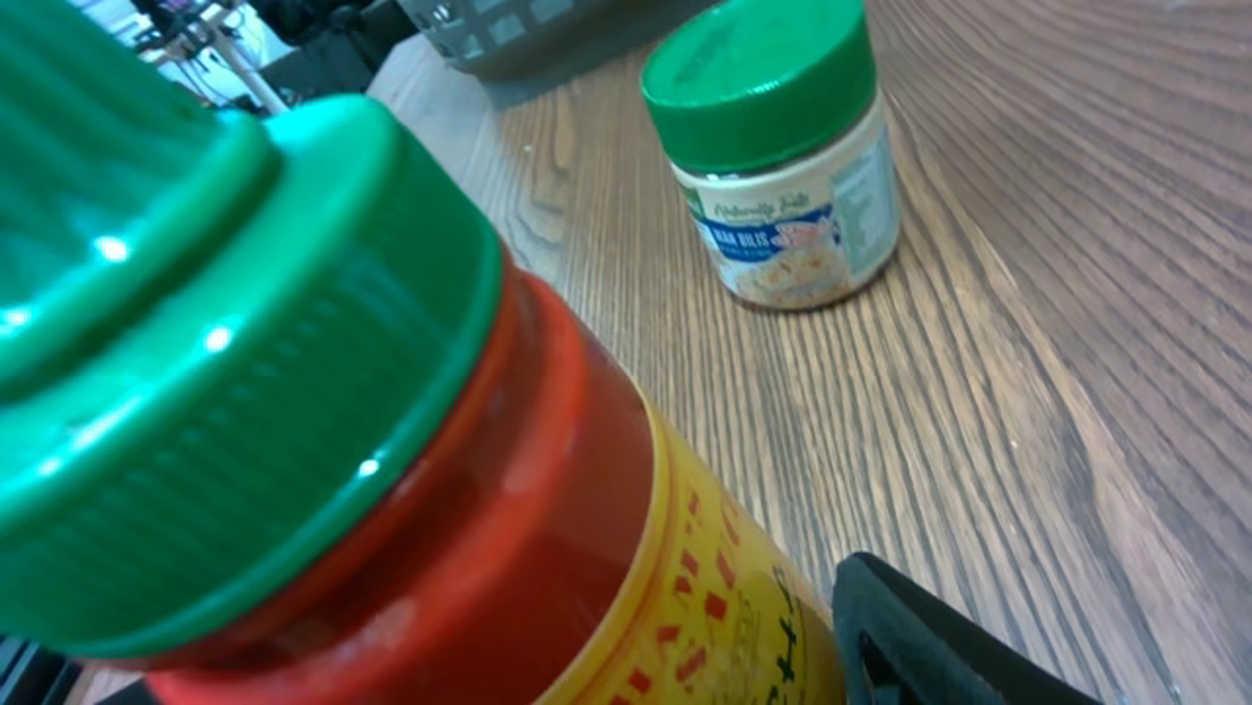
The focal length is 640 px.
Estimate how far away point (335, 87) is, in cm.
321.2
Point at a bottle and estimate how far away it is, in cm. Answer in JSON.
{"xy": [358, 500], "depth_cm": 4.9}
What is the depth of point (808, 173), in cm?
17.7
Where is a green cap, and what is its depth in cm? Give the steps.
Pixel: (758, 77)
Endpoints: (648, 103), (873, 61)
Size in the image = √((873 - 648)² + (103 - 61)²) = 229 px
Real size ≈ 6.1 cm
Distance from the camera = focal length · real size / size in the image = 640 · 6.1 / 229 = 17.0 cm
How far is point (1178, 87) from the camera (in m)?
0.218
